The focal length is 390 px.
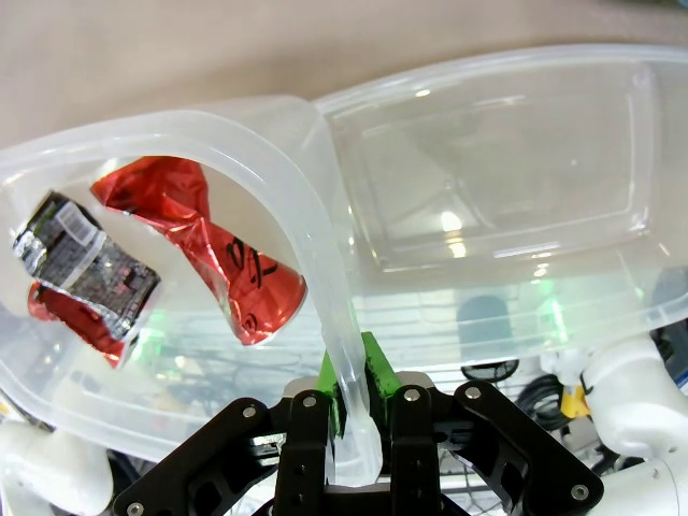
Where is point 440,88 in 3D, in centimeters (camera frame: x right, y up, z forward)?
(7.0, 13.1, 26.1)

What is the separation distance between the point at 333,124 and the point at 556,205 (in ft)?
0.654

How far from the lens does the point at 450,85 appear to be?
25.9cm

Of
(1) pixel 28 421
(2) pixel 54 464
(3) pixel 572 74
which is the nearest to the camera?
(3) pixel 572 74

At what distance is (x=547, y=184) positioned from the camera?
11.40 inches

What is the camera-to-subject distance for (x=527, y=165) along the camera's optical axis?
0.284 metres

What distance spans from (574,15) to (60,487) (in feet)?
2.567

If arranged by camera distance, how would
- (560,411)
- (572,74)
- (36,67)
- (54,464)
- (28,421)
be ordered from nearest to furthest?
(572,74), (36,67), (54,464), (28,421), (560,411)

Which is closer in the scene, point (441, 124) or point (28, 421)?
point (441, 124)

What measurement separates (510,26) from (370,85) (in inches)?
4.51

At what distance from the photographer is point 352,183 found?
317 mm

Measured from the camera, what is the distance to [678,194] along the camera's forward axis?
26.6 cm

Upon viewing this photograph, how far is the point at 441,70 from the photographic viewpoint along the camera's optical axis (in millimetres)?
253

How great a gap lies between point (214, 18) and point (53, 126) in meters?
0.223

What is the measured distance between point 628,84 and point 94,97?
46.8cm

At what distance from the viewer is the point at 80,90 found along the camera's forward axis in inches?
11.35

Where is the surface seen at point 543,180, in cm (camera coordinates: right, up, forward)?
(16.4, 7.1, 28.9)

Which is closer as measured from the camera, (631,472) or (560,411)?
(631,472)

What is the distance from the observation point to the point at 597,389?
0.366m

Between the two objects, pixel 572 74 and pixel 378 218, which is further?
pixel 378 218

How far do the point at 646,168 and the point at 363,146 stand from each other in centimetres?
25.2

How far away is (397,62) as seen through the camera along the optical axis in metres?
0.255

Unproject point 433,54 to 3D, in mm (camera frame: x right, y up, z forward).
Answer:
(64, 152, 247)
